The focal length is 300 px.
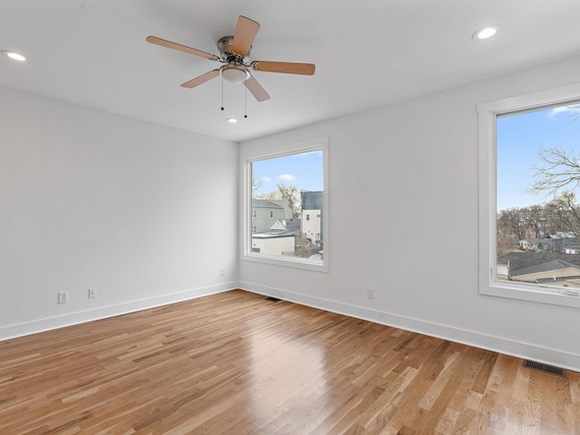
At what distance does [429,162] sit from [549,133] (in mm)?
1042

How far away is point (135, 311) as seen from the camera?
422 centimetres

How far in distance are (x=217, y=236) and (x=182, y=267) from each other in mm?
798

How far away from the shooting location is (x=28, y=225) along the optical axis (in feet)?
11.1

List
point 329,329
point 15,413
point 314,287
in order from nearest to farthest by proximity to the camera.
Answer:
point 15,413, point 329,329, point 314,287

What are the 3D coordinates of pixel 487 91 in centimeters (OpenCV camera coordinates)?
(196, -125, 303)

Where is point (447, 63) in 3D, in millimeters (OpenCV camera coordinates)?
(1419, -1382, 2737)

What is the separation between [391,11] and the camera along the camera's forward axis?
2.05 m

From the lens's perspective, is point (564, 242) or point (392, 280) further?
point (392, 280)

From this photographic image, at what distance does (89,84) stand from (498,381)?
15.3 feet

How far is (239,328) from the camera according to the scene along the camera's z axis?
3.58 metres

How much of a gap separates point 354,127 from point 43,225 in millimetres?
3936

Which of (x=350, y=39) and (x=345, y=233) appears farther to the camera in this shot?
(x=345, y=233)

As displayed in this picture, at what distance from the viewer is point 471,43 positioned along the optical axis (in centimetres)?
241

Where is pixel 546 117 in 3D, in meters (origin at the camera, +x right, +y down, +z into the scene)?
(2.40, -0.93, 2.85)

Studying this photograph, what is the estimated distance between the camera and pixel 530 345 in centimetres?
279

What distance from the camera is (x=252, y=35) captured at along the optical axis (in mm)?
1929

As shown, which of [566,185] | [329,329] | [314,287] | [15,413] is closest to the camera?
[15,413]

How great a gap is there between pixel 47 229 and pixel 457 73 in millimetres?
4713

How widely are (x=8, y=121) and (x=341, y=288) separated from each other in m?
4.33

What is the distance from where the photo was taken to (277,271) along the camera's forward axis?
16.3 ft

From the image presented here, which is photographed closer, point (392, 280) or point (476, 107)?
point (476, 107)

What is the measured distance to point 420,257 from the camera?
3469 mm
